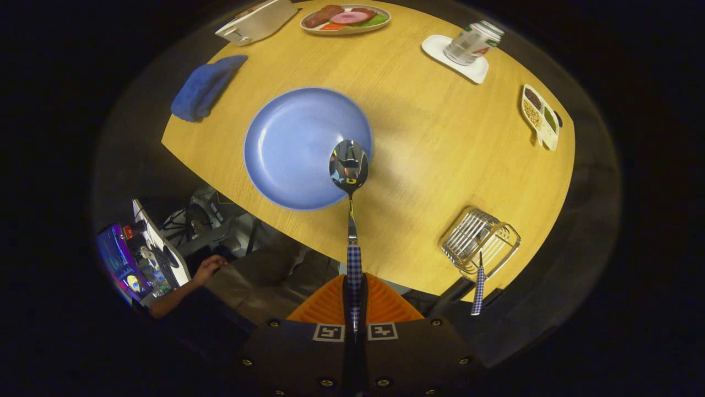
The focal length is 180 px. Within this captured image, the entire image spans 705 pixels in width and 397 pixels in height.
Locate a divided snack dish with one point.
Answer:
(540, 116)

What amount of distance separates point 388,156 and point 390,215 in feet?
0.347

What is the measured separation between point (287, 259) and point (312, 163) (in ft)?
1.431

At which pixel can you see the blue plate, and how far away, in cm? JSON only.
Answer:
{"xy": [292, 143], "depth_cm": 25.2}

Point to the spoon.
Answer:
[349,166]

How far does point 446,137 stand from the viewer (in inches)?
9.62

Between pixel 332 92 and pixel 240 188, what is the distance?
0.796 feet

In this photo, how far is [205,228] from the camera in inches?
37.00

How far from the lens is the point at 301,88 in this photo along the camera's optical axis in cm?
20.0

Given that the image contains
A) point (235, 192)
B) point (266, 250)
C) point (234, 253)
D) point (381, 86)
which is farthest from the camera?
point (234, 253)

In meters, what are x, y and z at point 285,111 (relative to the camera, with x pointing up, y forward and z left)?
(0.169, 0.230, 0.111)

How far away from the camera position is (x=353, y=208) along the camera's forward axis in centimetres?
28.7

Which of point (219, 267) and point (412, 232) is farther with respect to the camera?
point (219, 267)

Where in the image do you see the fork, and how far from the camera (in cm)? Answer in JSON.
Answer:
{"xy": [478, 289], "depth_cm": 18.8}

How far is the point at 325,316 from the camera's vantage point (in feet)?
0.270

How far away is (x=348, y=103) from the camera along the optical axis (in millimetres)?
218

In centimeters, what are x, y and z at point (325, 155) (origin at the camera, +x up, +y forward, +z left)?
(8.5, 25.7, 4.7)

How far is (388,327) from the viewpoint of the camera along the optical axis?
0.066 meters

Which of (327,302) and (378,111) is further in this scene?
(378,111)

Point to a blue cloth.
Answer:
(206,87)

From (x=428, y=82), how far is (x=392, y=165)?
0.188 m

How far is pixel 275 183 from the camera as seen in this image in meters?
0.262

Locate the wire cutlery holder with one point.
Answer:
(480, 242)
